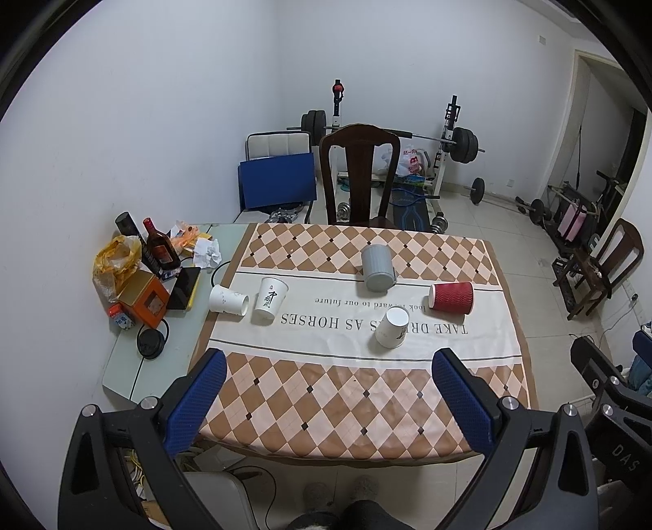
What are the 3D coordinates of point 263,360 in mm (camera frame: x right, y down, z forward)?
(-149, 200, 552)

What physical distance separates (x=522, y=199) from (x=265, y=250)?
10.593 ft

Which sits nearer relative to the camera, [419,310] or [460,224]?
[419,310]

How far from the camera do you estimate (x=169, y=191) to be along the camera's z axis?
0.76 metres

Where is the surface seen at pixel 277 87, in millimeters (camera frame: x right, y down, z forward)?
(-410, -1549, 1631)

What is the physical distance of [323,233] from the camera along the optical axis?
2.753ft

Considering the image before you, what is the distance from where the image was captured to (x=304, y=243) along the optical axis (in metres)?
0.81

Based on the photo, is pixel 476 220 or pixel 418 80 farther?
pixel 476 220

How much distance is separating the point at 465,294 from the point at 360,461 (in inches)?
18.50

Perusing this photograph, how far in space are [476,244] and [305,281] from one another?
2.086 ft

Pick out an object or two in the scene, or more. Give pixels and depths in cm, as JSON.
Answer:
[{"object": "checked brown-and-peach tablecloth", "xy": [326, 400], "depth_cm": 49.0}, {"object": "dark wooden chair", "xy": [359, 175], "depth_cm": 123.9}, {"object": "plain white paper cup", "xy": [228, 299], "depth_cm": 59.6}, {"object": "dark brush character", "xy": [271, 300], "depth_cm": 60.0}, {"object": "pale side table", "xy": [122, 367], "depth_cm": 50.2}, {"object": "ribbed red paper cup", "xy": [451, 298], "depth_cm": 58.3}]

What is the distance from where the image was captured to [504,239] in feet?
6.46

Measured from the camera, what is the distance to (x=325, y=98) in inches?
74.27

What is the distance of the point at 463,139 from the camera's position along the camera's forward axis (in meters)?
1.68

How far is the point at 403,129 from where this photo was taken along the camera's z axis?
2060 millimetres

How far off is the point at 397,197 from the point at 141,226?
1901 millimetres

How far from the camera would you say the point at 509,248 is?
1.90 m

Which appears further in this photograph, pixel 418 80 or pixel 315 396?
pixel 418 80
